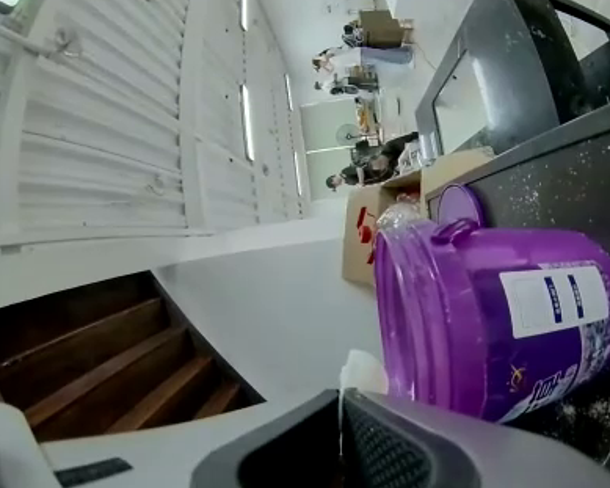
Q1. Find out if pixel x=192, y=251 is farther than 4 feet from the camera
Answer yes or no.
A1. Yes

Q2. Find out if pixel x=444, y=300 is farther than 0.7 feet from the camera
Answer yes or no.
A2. No

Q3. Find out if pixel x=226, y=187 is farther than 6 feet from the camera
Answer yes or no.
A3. Yes

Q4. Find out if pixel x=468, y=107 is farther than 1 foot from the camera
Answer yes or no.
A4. Yes

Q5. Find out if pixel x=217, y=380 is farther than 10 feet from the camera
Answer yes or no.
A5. No

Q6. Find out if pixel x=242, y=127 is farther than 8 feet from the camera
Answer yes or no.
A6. Yes

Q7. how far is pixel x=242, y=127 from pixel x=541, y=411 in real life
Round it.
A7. 14 feet

